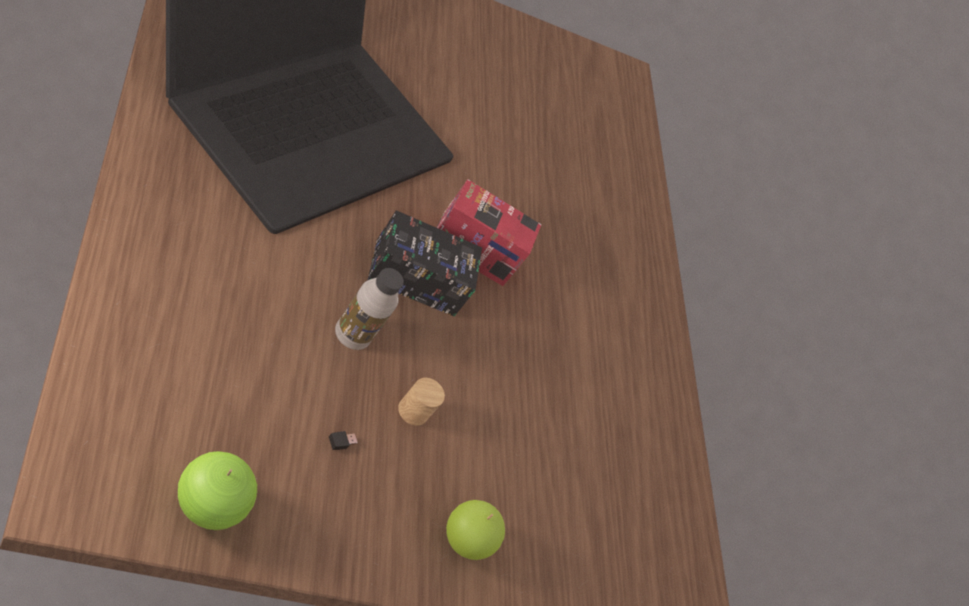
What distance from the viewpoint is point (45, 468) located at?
1146mm

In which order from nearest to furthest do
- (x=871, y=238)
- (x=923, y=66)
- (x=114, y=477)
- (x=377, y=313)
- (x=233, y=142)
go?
(x=114, y=477) < (x=377, y=313) < (x=233, y=142) < (x=871, y=238) < (x=923, y=66)

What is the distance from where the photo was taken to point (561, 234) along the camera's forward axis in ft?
5.604

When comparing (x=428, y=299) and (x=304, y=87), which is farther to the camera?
(x=304, y=87)

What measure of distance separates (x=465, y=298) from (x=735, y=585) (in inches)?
45.32

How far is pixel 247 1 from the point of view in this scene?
1.505 metres

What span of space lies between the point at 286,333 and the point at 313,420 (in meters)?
0.119

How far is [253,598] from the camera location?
1.836 m

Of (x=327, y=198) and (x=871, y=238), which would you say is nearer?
(x=327, y=198)

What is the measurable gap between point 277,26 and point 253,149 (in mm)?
193

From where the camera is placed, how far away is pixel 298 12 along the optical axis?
1.588 m

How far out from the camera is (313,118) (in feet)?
5.198

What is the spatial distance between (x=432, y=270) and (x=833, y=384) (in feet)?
5.534

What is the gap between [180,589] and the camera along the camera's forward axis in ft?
5.868

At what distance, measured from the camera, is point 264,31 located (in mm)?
1555

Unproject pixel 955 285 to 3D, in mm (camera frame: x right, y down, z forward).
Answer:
(1391, -50, 3365)

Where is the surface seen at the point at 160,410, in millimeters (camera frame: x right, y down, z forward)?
(-352, 117, 1241)
